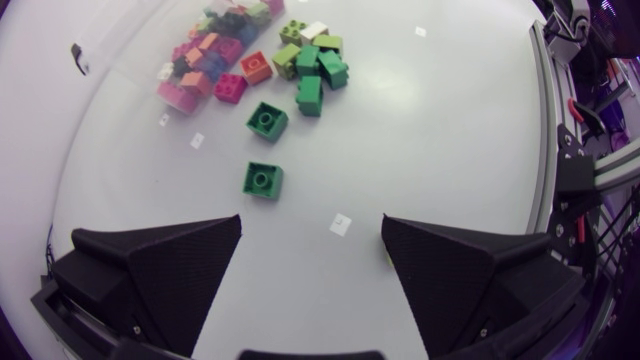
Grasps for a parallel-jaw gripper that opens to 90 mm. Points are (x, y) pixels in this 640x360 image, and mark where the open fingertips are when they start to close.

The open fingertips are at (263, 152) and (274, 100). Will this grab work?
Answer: Yes

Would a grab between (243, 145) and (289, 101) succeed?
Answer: Yes

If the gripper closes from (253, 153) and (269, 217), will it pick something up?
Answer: Yes

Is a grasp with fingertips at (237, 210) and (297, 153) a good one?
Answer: Yes

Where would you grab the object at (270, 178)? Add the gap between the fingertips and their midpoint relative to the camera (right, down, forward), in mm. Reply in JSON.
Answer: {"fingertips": [[242, 178], [291, 187]], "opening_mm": 54, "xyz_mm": [-46, 20, 227]}

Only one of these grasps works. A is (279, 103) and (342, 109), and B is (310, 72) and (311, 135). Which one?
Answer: A

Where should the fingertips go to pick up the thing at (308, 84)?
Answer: [[291, 100], [332, 101]]

